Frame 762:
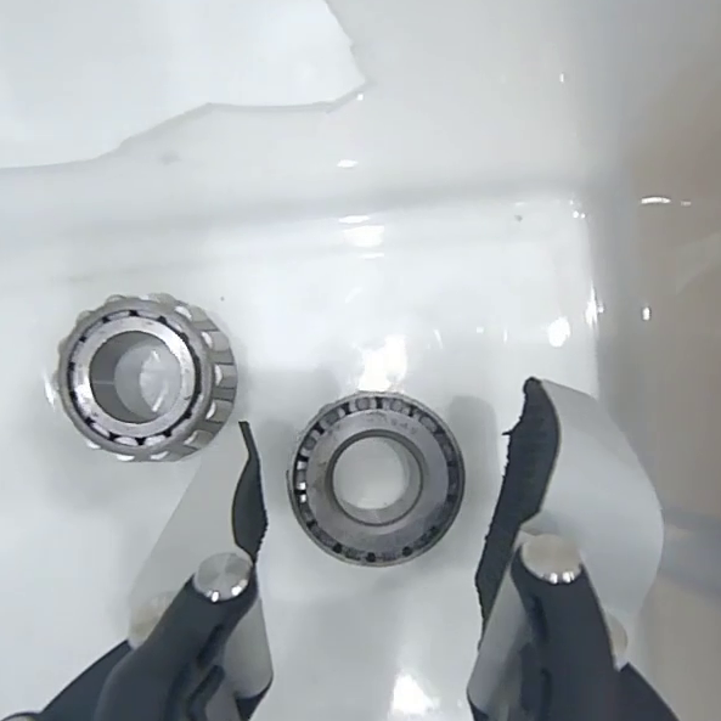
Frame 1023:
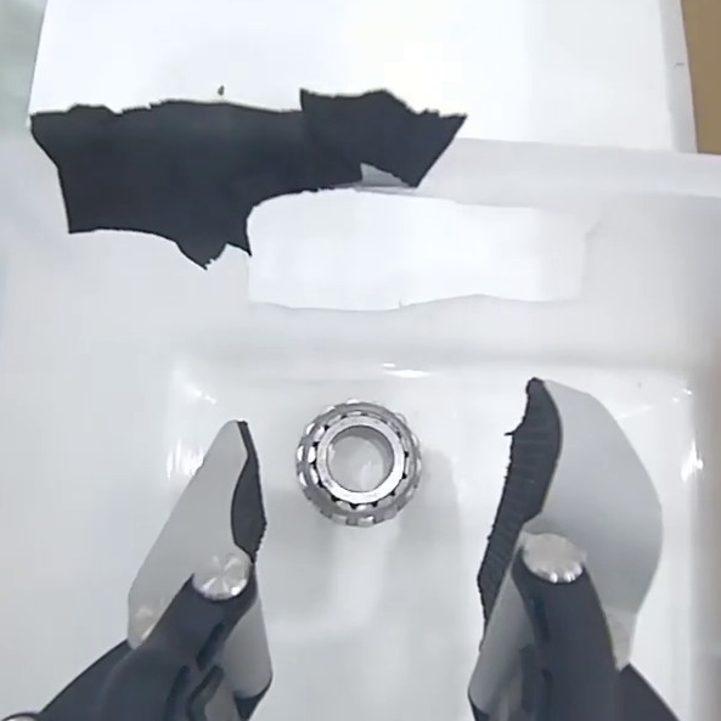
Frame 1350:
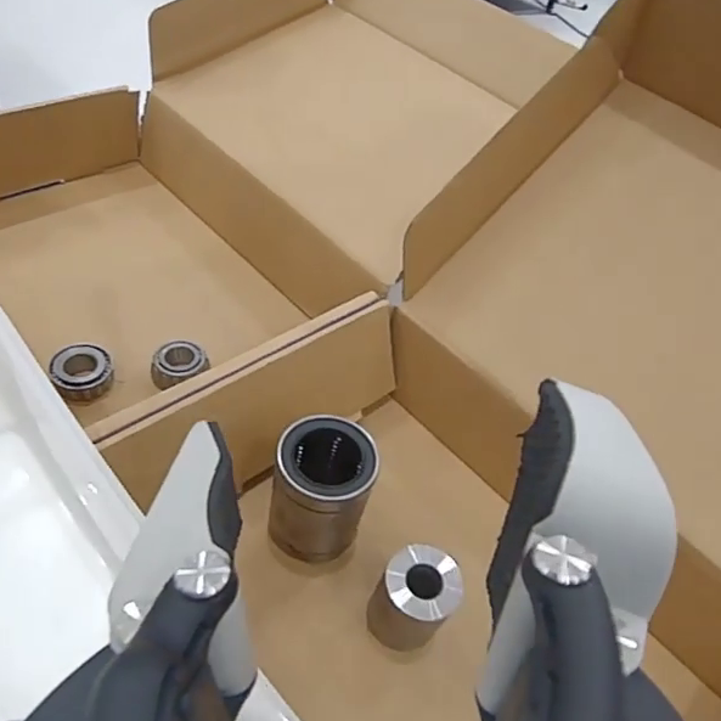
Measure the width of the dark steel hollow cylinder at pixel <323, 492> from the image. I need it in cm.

about 4.6 cm

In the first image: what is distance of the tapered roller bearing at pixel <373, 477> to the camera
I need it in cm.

about 13.5 cm

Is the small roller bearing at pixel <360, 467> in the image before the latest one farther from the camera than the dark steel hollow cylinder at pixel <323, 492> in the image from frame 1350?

no

